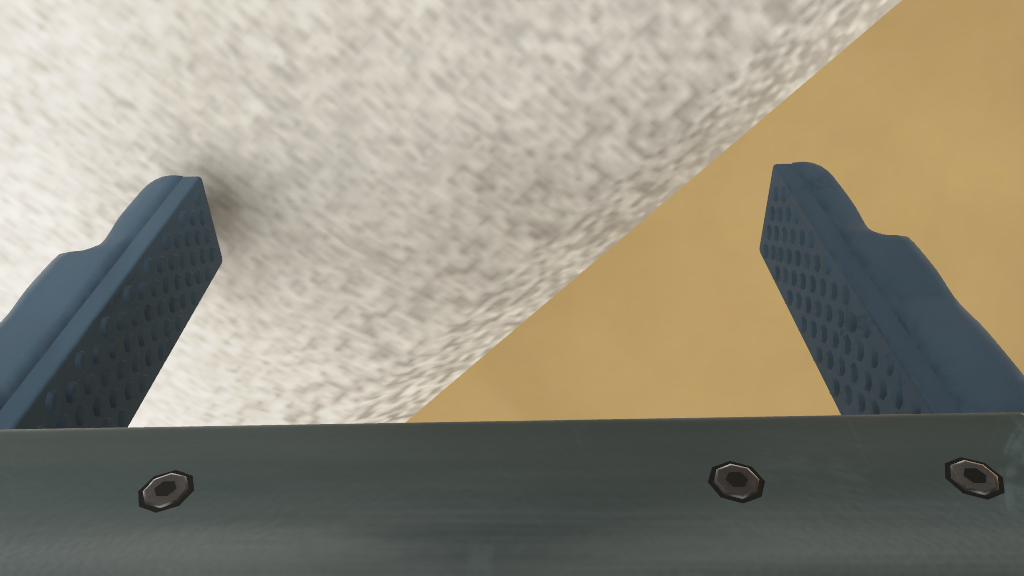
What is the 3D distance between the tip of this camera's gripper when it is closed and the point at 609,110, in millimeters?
34

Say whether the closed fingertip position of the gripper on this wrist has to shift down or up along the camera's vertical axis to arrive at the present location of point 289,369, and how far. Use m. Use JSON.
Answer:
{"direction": "down", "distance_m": 0.036}

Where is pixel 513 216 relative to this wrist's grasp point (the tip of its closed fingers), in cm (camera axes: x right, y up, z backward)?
(0.5, 0.1, -2.1)

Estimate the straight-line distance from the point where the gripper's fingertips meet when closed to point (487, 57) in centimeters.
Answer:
3.0

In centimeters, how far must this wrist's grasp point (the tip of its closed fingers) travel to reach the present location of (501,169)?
1.5

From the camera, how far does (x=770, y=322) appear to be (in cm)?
115.2

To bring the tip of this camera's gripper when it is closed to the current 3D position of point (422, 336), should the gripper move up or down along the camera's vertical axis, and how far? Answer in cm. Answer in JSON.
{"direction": "down", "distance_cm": 2.7}

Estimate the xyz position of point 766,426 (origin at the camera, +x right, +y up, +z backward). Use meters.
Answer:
(0.024, -0.013, -0.077)

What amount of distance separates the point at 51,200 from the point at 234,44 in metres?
0.06

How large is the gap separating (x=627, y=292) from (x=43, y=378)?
104.1 cm

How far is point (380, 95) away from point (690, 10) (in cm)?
6.3

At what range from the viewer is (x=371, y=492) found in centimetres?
7.1

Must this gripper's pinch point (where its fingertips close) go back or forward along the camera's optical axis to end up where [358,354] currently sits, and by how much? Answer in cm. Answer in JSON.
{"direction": "forward", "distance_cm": 4.2}

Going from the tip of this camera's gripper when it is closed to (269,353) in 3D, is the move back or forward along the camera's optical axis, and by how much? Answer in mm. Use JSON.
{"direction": "forward", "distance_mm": 35}

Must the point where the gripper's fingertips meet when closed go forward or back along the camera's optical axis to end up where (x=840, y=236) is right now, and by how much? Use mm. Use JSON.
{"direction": "back", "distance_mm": 31}

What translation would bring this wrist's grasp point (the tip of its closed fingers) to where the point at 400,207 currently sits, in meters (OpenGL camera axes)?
(-0.019, 0.002, -0.013)

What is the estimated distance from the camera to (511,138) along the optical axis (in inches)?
6.66

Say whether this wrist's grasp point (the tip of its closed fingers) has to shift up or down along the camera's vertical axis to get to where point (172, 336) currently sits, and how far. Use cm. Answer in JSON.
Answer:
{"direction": "down", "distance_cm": 2.4}

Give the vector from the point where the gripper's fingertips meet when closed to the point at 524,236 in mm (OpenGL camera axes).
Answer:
(8, -3, -25)

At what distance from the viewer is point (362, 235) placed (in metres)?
0.18
